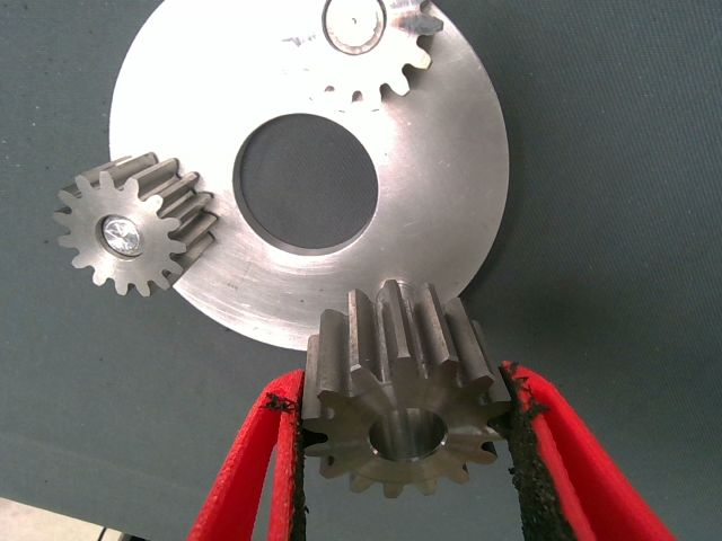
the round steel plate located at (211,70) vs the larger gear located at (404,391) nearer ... larger gear
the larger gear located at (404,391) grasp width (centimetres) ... 4
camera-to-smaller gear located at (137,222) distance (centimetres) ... 13
